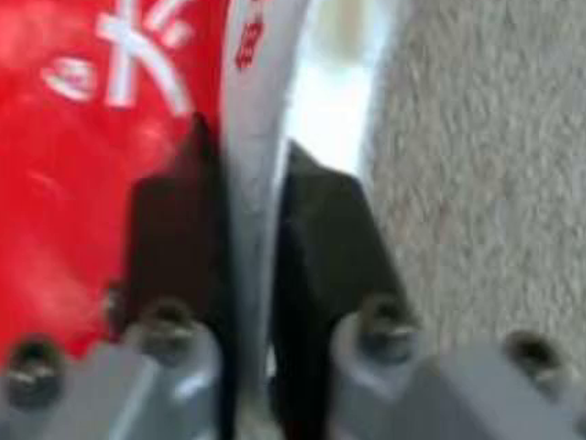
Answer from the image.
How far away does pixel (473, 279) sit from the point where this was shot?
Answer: That's 0.170 metres.
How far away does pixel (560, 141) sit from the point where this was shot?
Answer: That's 0.182 metres.
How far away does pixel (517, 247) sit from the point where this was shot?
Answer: That's 0.174 metres.
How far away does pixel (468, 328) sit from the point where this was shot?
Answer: That's 0.168 metres.
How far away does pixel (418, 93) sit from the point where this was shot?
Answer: That's 0.172 metres.
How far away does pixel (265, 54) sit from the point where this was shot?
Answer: That's 0.117 metres.
